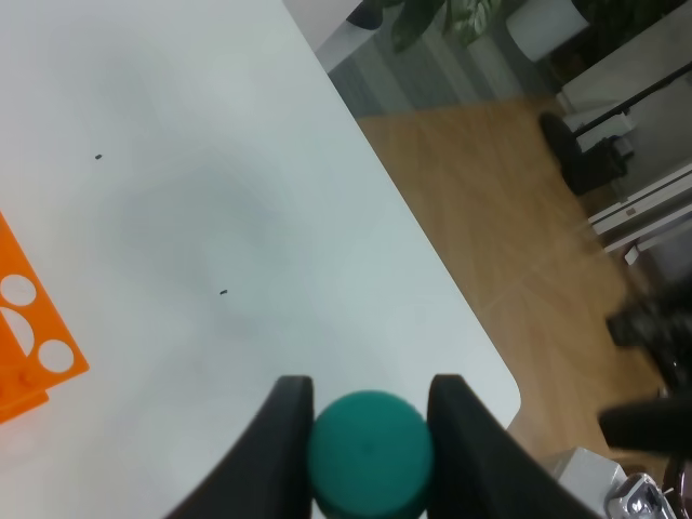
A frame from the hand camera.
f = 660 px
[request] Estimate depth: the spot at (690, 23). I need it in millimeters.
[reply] I'd say 3897 millimeters.
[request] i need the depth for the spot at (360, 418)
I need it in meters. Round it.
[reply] Approximately 0.10 meters.
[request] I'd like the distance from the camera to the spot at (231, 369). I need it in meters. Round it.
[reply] Estimated at 0.44 meters.
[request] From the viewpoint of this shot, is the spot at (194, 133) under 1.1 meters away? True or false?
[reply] true
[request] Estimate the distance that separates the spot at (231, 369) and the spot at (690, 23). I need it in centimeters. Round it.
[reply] Best guess: 430 centimeters.
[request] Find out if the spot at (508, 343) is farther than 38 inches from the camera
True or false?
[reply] true
